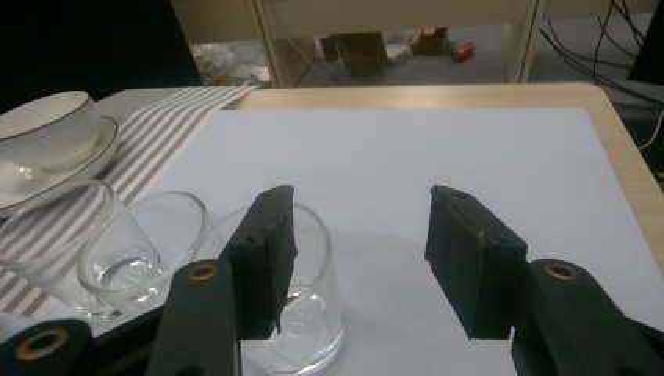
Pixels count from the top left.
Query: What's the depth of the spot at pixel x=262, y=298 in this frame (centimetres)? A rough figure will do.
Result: The depth is 7 centimetres.
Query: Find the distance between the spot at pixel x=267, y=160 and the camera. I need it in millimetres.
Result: The spot at pixel x=267, y=160 sits about 371 millimetres away.
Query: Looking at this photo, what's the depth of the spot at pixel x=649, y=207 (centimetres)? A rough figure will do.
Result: Estimated at 27 centimetres.
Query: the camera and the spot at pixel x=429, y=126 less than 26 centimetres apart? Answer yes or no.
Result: No.
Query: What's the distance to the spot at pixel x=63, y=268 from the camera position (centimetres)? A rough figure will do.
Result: 20 centimetres from the camera.
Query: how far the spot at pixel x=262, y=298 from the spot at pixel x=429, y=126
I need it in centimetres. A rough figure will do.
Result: Best guess: 33 centimetres.
